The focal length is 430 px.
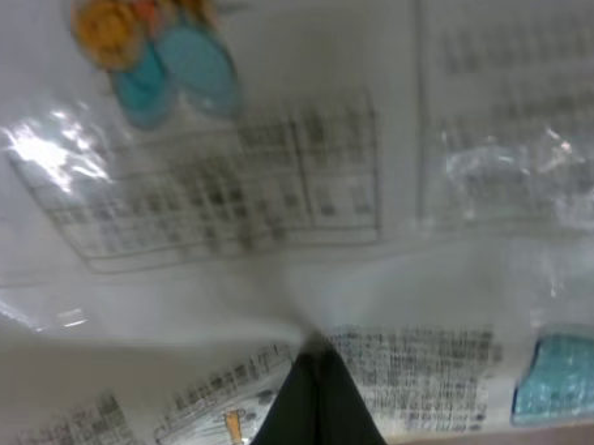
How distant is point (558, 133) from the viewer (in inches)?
3.39

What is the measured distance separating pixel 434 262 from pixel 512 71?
44 millimetres

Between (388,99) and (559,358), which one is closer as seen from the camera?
(388,99)

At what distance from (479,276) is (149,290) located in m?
0.077

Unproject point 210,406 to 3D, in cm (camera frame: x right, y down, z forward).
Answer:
(-2.2, 4.7, 11.0)

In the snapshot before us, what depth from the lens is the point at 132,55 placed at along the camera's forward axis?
78 mm

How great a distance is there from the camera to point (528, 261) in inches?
3.85

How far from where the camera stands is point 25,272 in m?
0.097

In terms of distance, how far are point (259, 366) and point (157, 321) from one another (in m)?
0.027

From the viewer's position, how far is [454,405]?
0.113 meters

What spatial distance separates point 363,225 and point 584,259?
2.21 inches

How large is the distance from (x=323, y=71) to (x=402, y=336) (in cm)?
6.5

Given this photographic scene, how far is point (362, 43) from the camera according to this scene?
0.256ft

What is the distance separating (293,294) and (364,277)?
0.017 meters

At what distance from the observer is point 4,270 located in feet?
0.319

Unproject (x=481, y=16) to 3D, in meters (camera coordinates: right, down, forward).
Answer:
(0.034, -0.038, 0.077)

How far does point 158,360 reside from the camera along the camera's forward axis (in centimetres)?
10.8

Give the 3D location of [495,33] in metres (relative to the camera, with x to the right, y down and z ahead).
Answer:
(0.038, -0.036, 0.078)

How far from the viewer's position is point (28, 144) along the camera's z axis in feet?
0.281

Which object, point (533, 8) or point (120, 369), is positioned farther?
point (120, 369)
